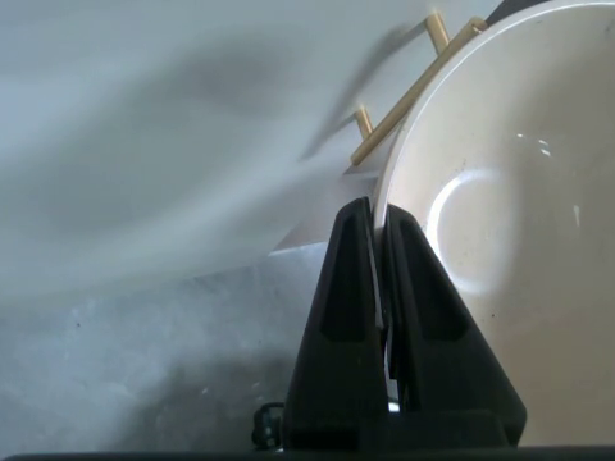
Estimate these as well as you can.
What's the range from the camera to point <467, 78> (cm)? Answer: 13.2 centimeters.
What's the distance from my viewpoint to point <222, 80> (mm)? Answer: 232 millimeters.
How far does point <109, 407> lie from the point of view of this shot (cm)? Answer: 70.8 centimeters.
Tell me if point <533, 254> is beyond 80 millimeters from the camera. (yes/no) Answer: Yes.
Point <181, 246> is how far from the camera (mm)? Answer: 511 millimeters.
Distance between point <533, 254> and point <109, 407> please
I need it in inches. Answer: 28.9 inches.
